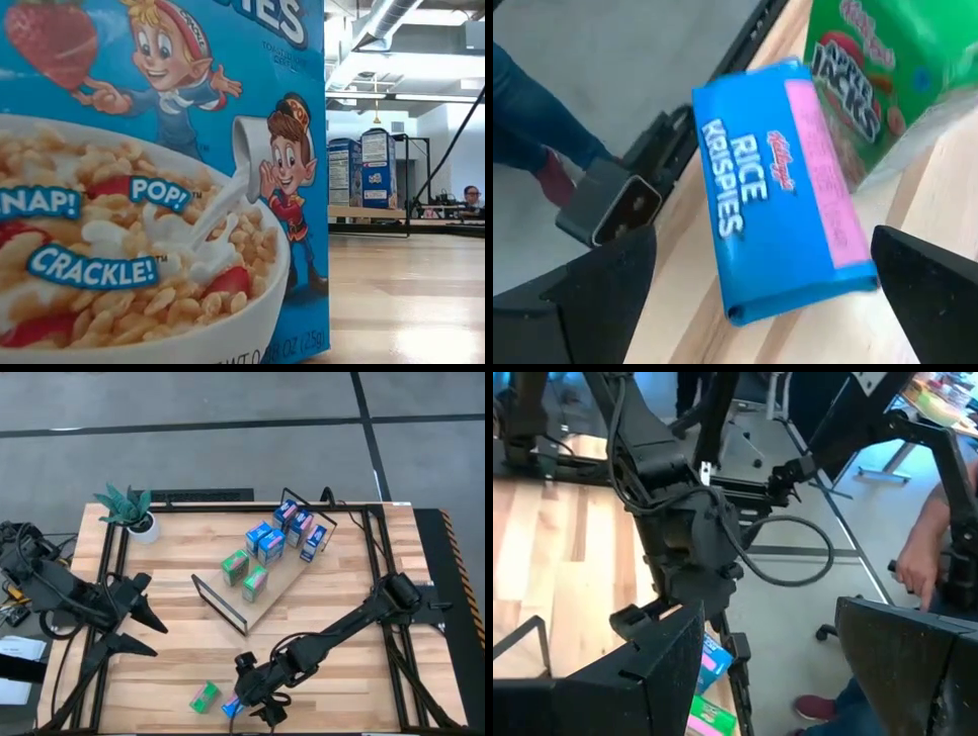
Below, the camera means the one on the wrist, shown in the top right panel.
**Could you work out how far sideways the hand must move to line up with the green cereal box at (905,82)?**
Approximately 4.9cm to the right.

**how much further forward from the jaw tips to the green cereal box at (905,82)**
2.3cm along the approach axis.

